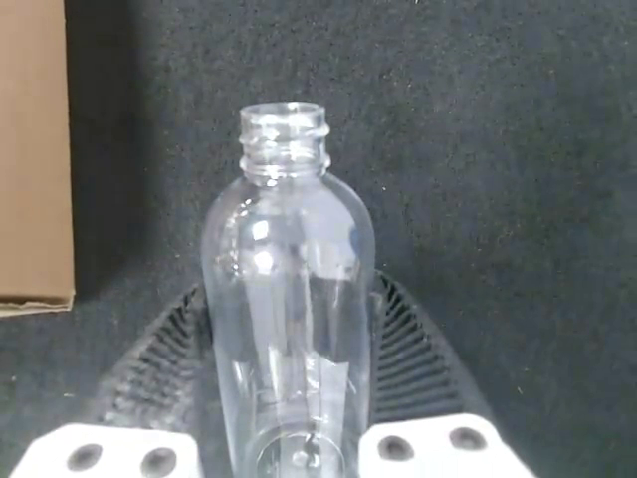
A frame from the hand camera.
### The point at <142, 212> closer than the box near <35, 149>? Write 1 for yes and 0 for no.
0

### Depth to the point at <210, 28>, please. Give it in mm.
The point at <210, 28> sits about 178 millimeters away.

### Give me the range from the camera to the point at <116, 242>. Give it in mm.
166 millimeters.

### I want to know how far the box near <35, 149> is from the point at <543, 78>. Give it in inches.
It's about 7.3 inches.

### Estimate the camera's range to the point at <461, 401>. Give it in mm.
Approximately 87 millimeters.

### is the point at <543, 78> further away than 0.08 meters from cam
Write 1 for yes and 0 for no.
1

